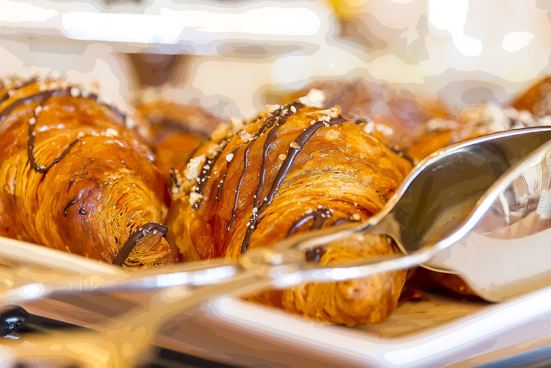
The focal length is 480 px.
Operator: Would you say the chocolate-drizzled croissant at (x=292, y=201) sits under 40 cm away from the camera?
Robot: Yes
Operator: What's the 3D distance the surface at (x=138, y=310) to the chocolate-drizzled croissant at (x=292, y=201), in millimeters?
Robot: 65 mm
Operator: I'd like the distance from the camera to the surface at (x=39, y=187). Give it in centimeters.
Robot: 20.4 cm
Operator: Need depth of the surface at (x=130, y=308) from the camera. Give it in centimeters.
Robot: 14.5 cm
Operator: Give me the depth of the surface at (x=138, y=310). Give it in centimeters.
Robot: 14.5 cm
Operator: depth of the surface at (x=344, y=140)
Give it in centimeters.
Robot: 19.7 cm
